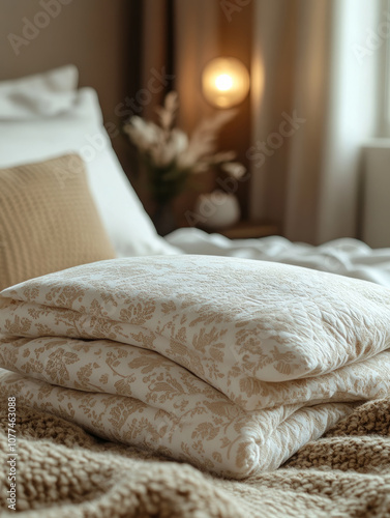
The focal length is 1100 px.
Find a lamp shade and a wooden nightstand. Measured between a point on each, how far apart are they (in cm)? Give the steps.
Lamp shade: pixel (225, 82), depth ~ 345.8 cm
Wooden nightstand: pixel (250, 230), depth ~ 331.5 cm
Offset across the image ~ 47.6 cm
Depth offset = 345.8 - 331.5 = 14.3 cm
Total distance = sqrt(offset across the image**2 + depth offset**2) = sqrt(47.6**2 + 14.3**2) = 49.7 cm
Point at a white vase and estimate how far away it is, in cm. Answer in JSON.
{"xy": [217, 209], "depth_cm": 331.1}
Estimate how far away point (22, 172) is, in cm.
229.5
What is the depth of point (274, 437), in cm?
180.3
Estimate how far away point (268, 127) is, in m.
3.431
